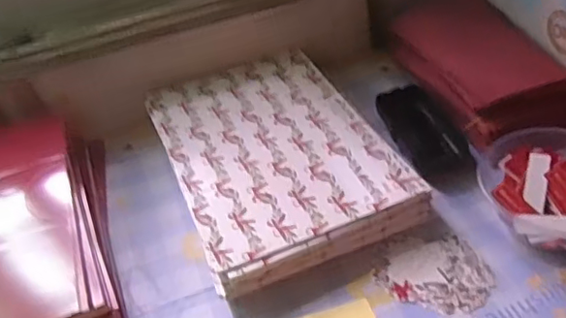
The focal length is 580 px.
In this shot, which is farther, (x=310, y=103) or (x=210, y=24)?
(x=210, y=24)

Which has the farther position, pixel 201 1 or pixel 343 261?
pixel 201 1

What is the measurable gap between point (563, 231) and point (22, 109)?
1.689 ft

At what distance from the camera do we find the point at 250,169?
0.508 meters

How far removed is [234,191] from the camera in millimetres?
490

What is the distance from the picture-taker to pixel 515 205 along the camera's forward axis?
0.450m

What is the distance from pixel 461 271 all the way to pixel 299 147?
173 millimetres

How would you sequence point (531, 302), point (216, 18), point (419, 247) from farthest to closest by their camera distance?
point (216, 18)
point (419, 247)
point (531, 302)

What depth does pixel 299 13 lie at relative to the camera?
66.3cm

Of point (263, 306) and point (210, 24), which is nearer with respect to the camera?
point (263, 306)

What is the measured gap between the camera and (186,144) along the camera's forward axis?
54.3 cm

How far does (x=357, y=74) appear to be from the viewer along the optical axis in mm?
669

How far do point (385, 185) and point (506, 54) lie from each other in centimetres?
20.6

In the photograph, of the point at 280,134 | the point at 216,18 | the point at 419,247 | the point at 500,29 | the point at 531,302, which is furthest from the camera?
the point at 216,18

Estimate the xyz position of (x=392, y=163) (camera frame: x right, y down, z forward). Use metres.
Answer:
(0.092, 0.004, 0.489)

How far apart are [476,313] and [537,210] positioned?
9.5cm

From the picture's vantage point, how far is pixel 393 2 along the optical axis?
662 millimetres

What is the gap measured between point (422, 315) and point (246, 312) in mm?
129

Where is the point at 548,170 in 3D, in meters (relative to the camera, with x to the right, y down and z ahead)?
(0.207, 0.009, 0.455)

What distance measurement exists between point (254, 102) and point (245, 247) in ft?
0.618

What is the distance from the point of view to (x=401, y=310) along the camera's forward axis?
1.387 ft

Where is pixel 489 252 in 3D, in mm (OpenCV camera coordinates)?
(160, 72, 450)

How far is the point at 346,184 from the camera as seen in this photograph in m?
0.479
